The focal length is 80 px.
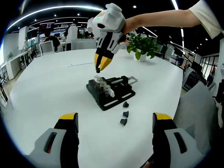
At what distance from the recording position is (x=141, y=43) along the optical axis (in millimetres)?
671

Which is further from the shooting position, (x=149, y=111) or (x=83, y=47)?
(x=83, y=47)

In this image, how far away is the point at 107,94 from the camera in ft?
0.751

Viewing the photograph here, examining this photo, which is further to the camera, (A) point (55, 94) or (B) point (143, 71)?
(B) point (143, 71)

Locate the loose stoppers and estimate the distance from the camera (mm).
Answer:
(125,113), 202 mm

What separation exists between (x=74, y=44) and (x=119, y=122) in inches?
56.50

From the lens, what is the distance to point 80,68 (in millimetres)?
447

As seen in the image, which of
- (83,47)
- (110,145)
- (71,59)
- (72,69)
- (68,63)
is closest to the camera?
(110,145)

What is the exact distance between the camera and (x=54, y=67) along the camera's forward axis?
413mm

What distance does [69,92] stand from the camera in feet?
0.826

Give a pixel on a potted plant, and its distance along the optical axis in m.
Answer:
(141,46), 0.682 m

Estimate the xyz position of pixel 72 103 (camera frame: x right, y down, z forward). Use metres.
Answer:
(-0.124, 0.064, 0.214)

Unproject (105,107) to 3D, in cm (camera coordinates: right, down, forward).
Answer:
(-2.0, 6.9, 22.0)

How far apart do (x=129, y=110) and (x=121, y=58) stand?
2.196 ft

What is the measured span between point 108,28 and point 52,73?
1.300 feet

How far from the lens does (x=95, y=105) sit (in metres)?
0.226

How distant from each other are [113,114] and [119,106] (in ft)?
0.126

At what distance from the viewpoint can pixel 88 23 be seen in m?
3.534

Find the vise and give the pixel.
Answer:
[114,95]

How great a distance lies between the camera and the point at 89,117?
18.8cm
